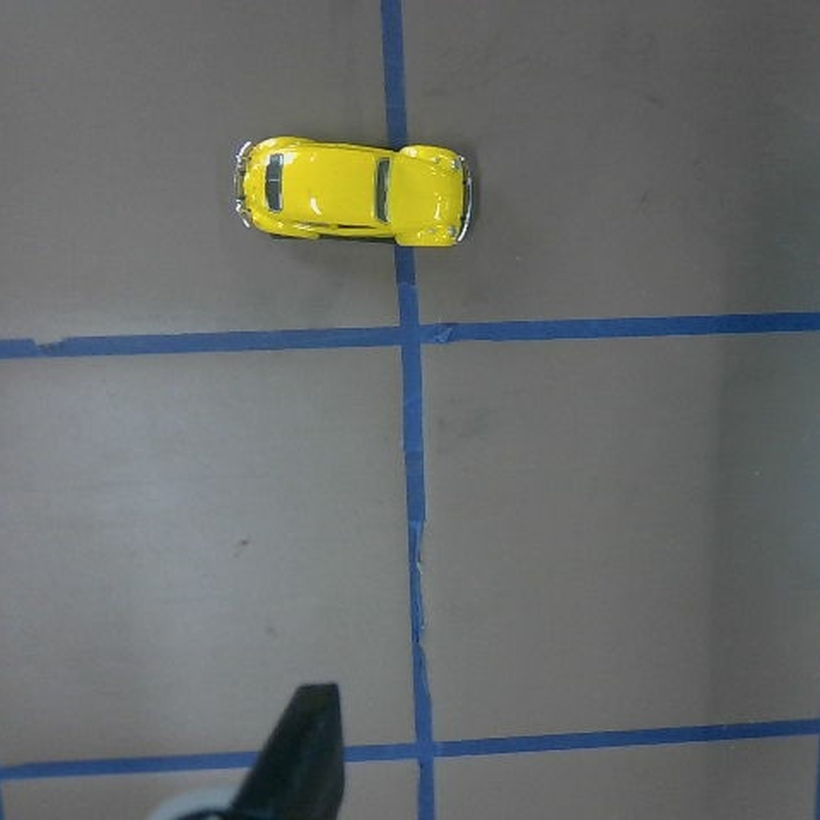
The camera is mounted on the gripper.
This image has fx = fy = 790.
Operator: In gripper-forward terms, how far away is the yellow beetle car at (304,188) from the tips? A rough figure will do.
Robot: 223mm.
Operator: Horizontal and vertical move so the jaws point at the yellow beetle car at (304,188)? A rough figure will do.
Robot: 113mm left / 142mm up.
